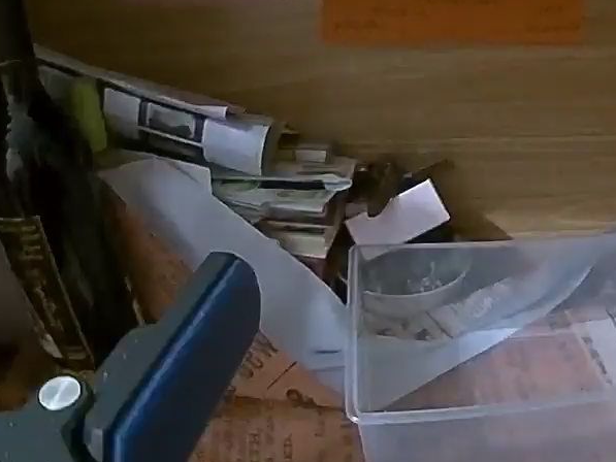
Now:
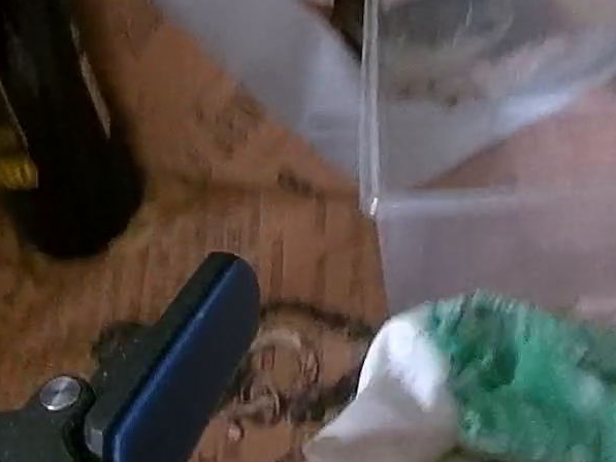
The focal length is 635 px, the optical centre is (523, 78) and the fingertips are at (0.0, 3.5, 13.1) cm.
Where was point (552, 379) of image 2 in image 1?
out of view
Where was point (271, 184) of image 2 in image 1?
[282, 399]
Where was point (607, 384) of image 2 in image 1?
out of view
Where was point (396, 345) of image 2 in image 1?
out of view
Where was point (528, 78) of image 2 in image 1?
[483, 315]
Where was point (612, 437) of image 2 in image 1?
out of view
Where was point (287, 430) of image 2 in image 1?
out of view
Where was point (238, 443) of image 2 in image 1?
out of view
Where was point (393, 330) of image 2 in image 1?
out of view
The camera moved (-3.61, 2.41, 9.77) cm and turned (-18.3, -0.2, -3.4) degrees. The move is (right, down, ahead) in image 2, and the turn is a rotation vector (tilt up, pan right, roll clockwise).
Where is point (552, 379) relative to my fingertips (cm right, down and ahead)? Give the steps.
Match in image 1: out of view, so can't triangulate
Depth ≈ 15.0 cm
Right of the camera ≈ 0.8 cm
Down from the camera ≈ 7.7 cm
From the fingertips = (right, down, depth) − fingertips = (0.8, 7.7, 15.0) − (0.0, 3.5, 13.1) = (0.8, 4.2, 1.9) cm
Between the fingers? no
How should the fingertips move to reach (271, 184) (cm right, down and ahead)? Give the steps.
Match in image 1: (282, 399)
Lens distortion: too large to triangulate
Depth ≈ 27.4 cm
Right of the camera ≈ -11.6 cm
Down from the camera ≈ 4.9 cm
From the fingertips = (right, down, depth) − fingertips = (-11.6, 4.9, 27.4) − (0.0, 3.5, 13.1) = (-11.6, 1.4, 14.3) cm
Between the fingers? no
